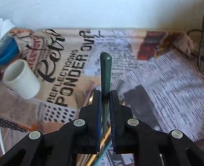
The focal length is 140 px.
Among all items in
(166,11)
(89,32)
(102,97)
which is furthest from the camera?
(89,32)

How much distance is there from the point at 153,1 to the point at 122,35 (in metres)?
0.143

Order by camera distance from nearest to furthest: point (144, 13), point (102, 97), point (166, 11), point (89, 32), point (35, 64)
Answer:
1. point (102, 97)
2. point (166, 11)
3. point (144, 13)
4. point (89, 32)
5. point (35, 64)

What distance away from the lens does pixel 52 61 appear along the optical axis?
479 mm

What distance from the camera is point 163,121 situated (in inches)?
11.45

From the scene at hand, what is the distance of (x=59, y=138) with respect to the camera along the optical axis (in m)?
0.070

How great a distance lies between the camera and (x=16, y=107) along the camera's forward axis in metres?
0.388

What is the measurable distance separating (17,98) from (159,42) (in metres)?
0.507

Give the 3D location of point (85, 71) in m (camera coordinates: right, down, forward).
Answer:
(-0.049, -0.033, 0.421)

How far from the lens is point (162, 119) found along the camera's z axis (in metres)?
0.295

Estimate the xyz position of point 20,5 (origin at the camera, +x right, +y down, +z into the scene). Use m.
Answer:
(-0.334, -0.298, 0.442)

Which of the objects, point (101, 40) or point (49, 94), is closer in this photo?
point (49, 94)

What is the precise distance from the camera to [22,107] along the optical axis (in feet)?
1.263

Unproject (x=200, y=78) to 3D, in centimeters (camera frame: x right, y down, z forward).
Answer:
(26.9, 0.0, 32.3)

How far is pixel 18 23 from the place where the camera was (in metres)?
0.527

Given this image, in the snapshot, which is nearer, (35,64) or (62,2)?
(62,2)

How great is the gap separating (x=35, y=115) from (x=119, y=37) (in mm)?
362

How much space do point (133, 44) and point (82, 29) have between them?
17.6 cm

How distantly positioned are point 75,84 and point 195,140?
1.131 ft

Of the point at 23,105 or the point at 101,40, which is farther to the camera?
the point at 101,40

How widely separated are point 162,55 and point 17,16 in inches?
23.73

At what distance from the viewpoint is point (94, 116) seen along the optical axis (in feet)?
0.290

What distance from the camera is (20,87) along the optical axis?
13.72 inches
